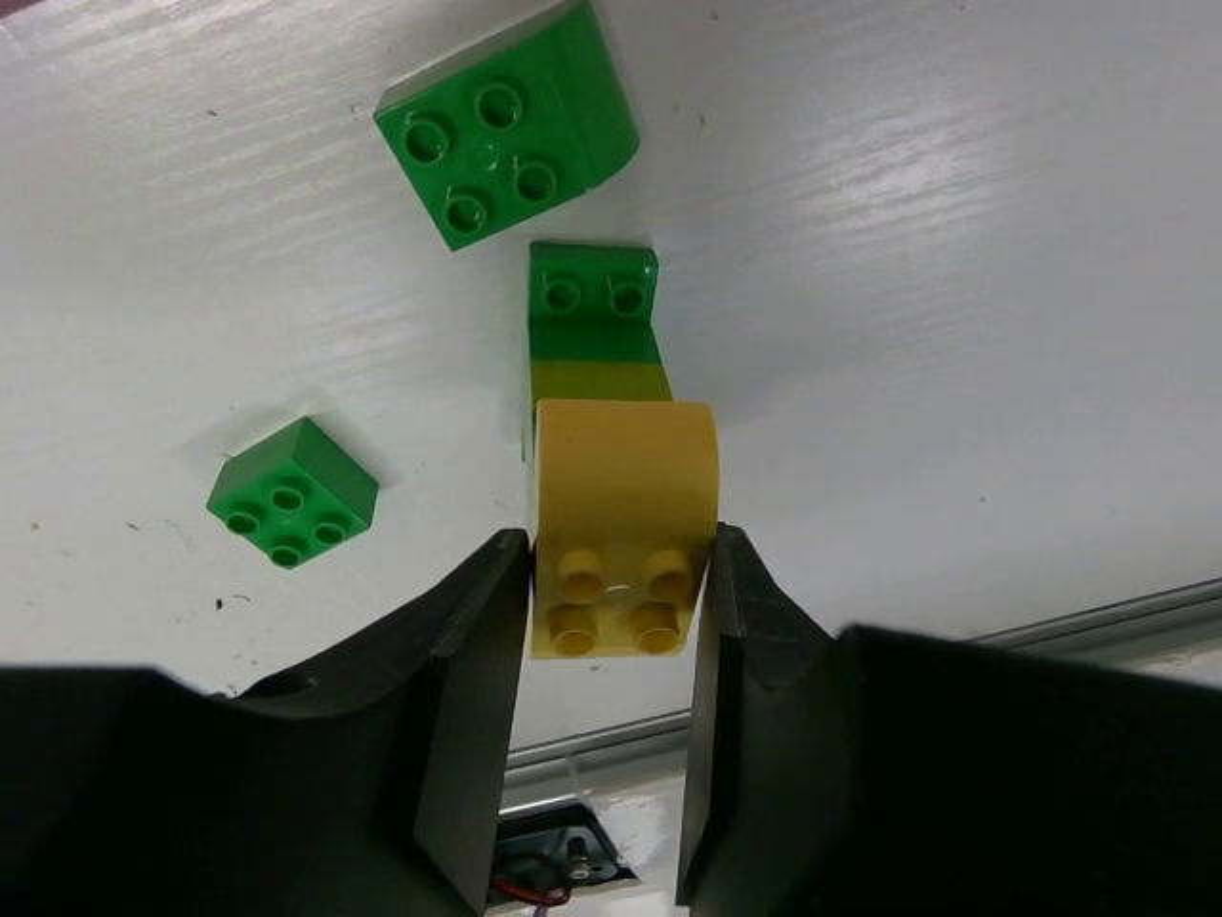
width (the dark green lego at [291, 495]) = 3.7 cm
